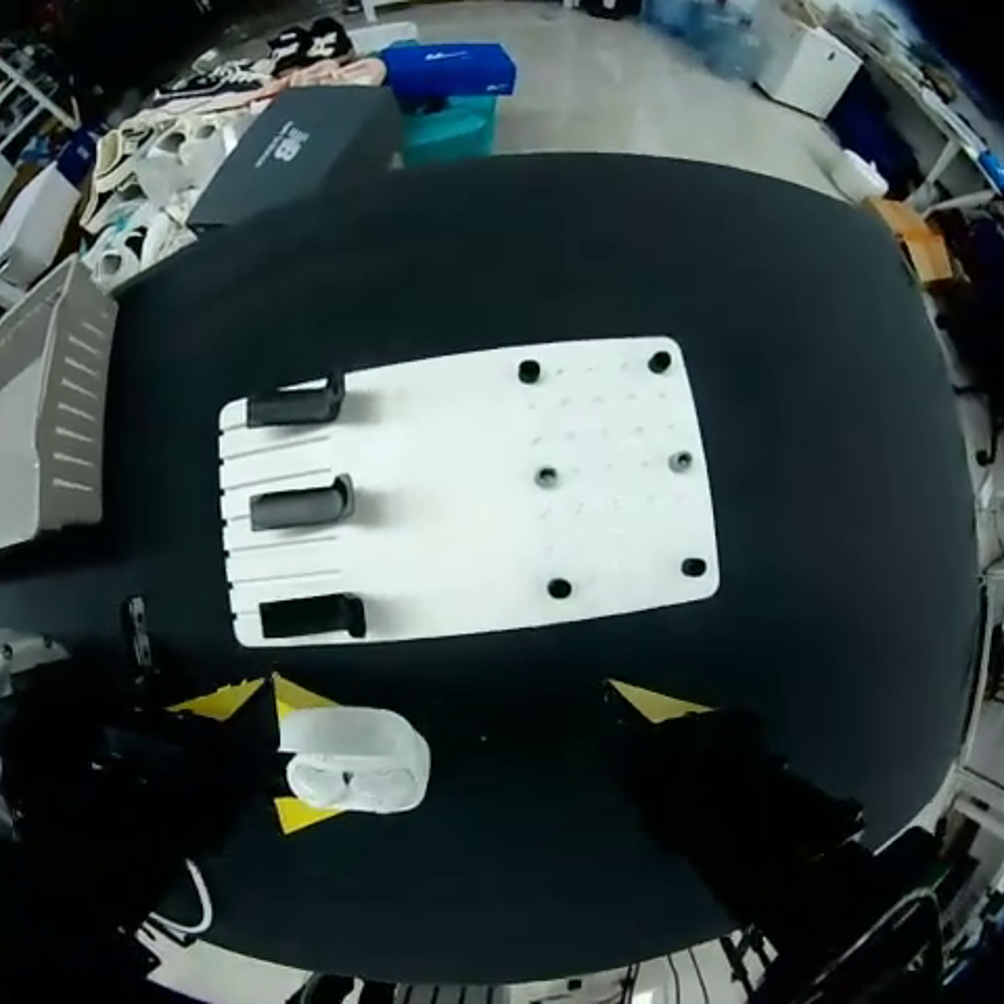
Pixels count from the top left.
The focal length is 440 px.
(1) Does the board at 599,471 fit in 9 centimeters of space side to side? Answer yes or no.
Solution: no
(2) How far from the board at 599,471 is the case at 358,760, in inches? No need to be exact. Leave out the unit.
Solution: 7
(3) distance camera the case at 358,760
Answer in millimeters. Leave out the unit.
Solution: 123
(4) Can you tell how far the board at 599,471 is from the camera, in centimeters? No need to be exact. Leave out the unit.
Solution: 23
